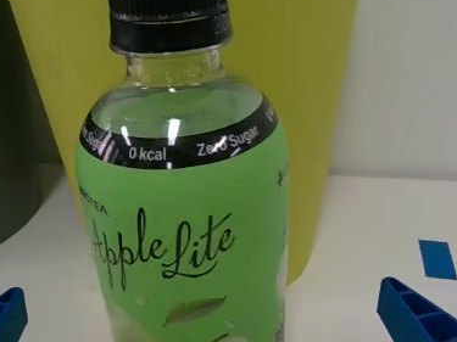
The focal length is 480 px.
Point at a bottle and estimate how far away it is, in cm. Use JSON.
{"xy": [183, 188], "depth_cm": 11.4}
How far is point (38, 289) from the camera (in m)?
0.312
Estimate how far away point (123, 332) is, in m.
0.146
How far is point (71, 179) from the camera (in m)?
0.288
